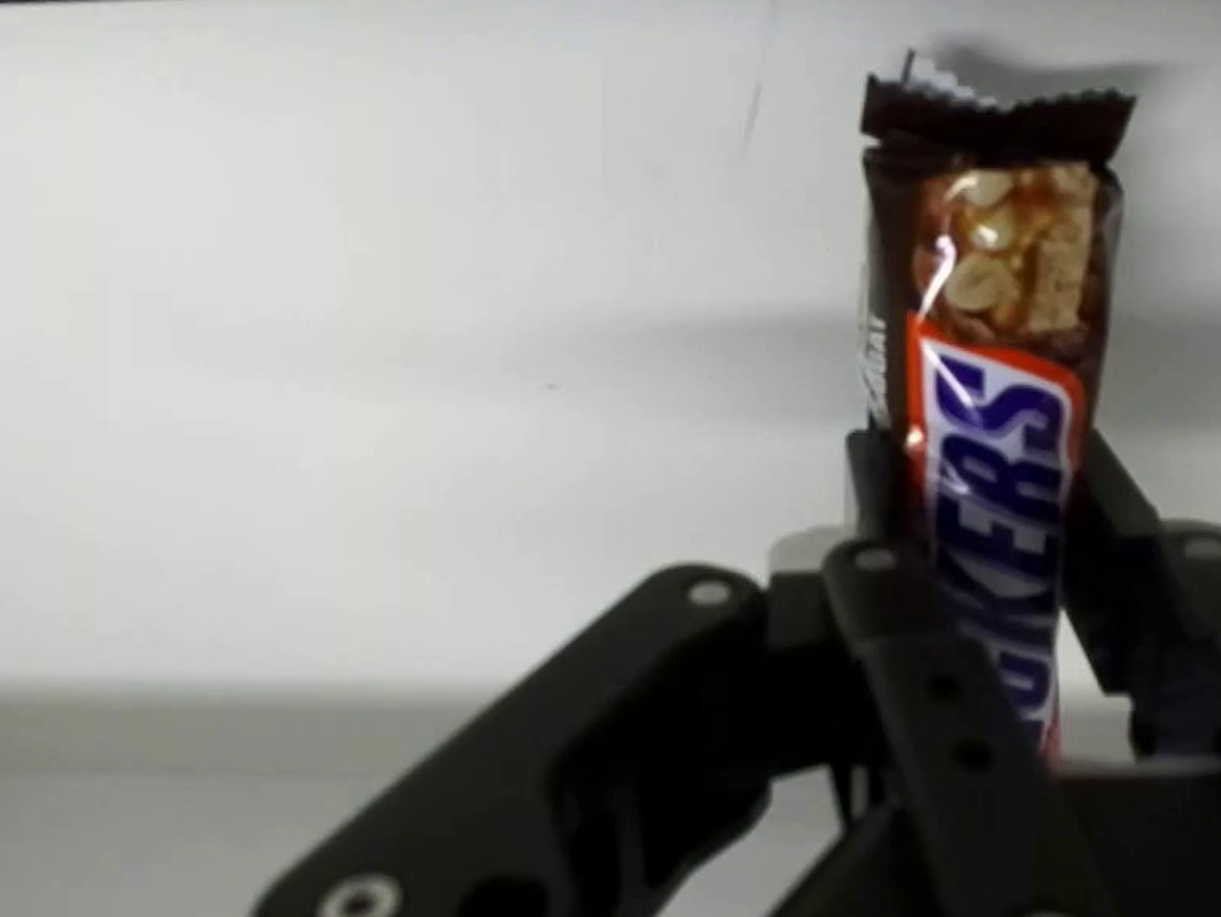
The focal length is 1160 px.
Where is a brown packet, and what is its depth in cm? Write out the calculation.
Pixel: (990, 181)
Edge pixels: (868, 391), (1090, 415)
Span in the image = √((1090 − 868)² + (415 − 391)²) = 223 px
Real span ≈ 2.9 cm
Distance = focal length × real span / span in the image = 1160 × 2.9 / 223 = 15.1 cm
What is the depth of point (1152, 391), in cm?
22.6
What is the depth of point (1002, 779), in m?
0.09
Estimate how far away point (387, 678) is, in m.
0.35
